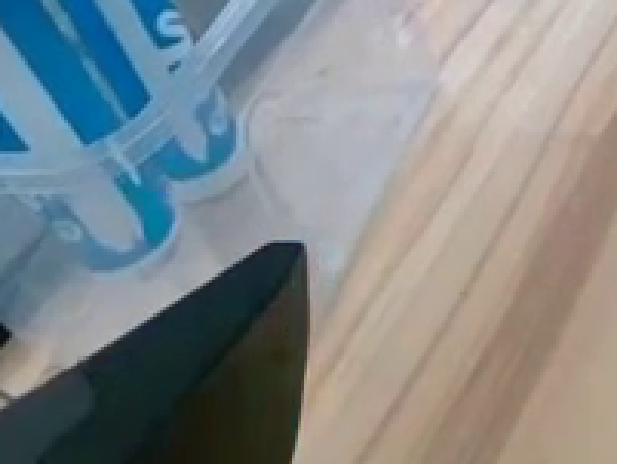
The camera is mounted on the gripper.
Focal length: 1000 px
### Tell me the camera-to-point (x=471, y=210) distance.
461 mm

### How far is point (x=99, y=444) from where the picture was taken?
67 mm

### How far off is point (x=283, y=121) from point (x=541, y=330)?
134 mm

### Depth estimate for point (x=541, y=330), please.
396 mm

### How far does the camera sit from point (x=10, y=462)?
65 mm

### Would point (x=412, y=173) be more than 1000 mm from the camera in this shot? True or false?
false

